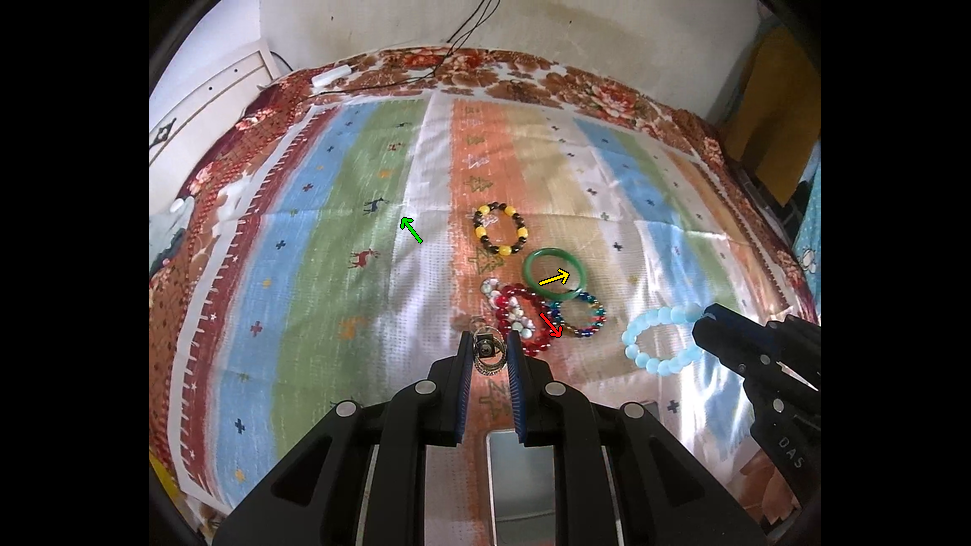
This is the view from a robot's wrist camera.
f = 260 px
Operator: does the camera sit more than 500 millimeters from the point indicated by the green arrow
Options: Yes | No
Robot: No
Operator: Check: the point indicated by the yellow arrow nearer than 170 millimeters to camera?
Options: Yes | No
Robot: No
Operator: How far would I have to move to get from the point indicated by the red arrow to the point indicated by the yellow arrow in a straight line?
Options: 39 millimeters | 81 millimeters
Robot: 81 millimeters
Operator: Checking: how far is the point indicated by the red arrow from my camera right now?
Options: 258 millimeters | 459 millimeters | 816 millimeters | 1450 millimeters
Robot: 258 millimeters
